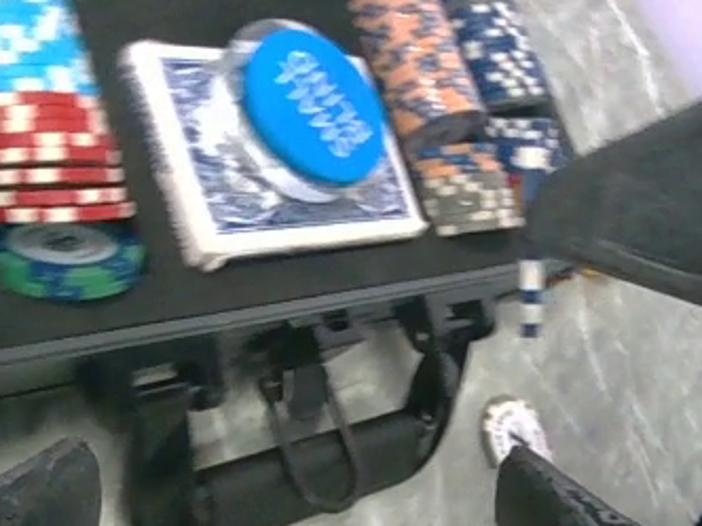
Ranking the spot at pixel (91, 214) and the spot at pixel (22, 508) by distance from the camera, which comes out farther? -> The spot at pixel (91, 214).
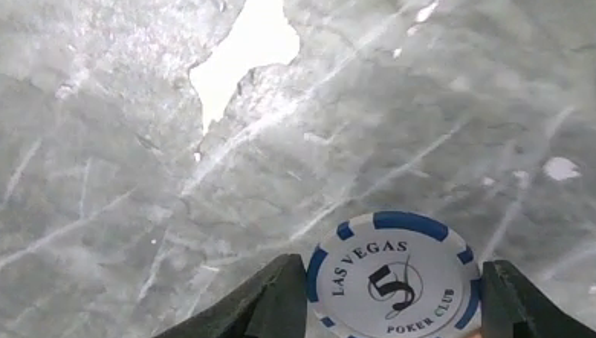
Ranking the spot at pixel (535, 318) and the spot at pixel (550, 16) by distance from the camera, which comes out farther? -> The spot at pixel (550, 16).
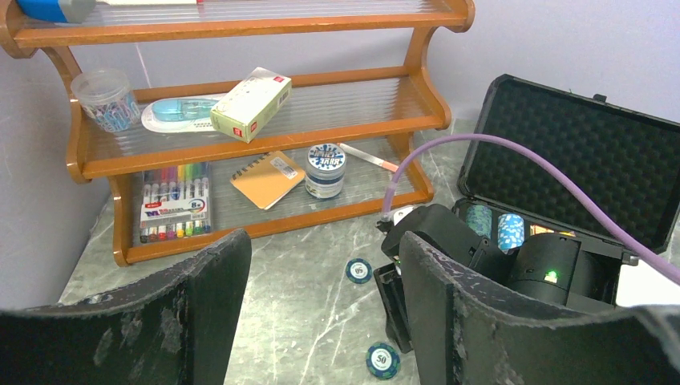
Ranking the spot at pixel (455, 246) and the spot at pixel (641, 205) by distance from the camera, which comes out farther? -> The spot at pixel (641, 205).
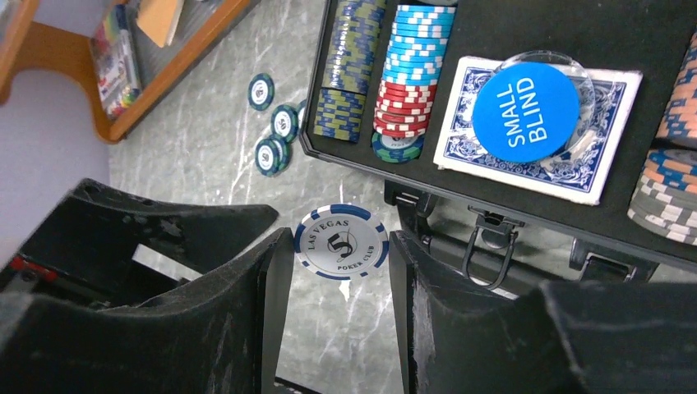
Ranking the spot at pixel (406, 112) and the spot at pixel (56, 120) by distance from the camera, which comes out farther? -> The spot at pixel (56, 120).
